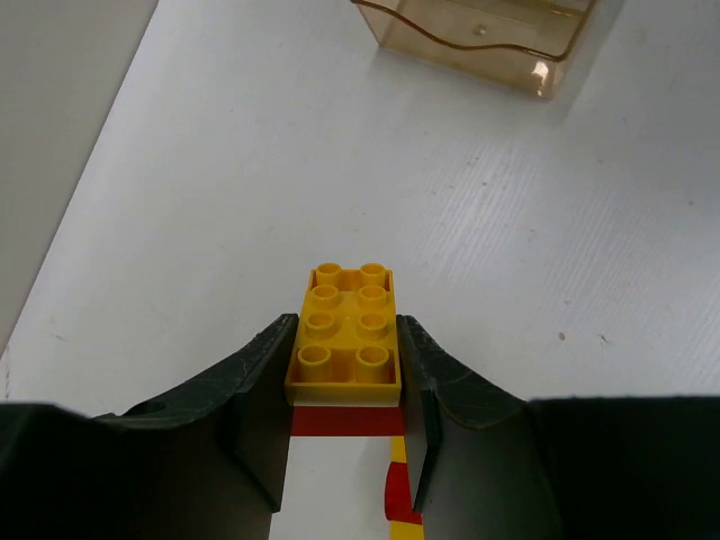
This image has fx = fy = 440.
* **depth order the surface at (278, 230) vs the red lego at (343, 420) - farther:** The surface at (278, 230)
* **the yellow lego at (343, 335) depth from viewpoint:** 13.3 centimetres
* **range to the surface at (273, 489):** 10.6 centimetres
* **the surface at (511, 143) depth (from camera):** 33.3 centimetres
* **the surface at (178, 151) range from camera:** 42.5 centimetres
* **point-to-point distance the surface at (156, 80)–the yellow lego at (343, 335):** 42.5 centimetres
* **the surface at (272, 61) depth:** 40.1 centimetres
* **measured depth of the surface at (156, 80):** 43.9 centimetres
